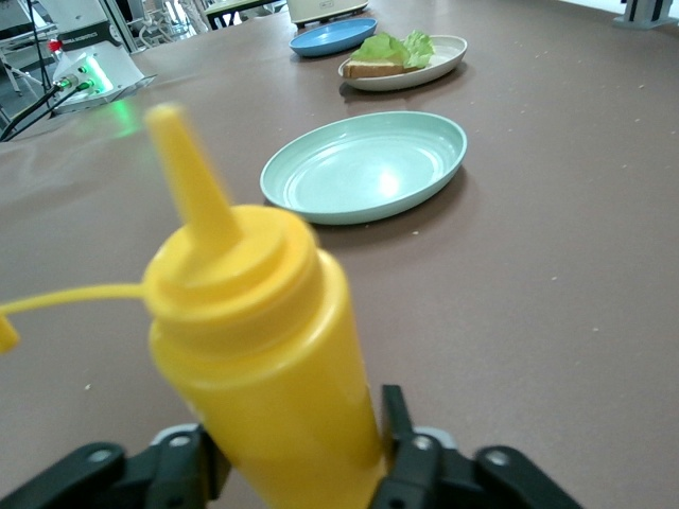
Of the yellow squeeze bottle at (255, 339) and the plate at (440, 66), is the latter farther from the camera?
Yes.

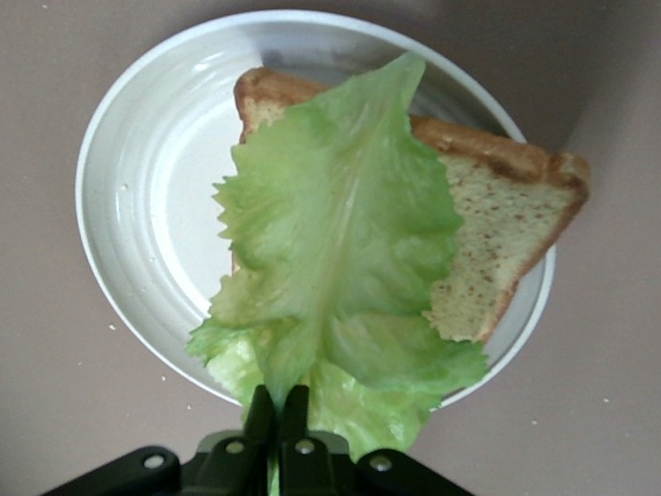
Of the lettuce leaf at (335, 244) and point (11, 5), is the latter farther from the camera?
Yes.

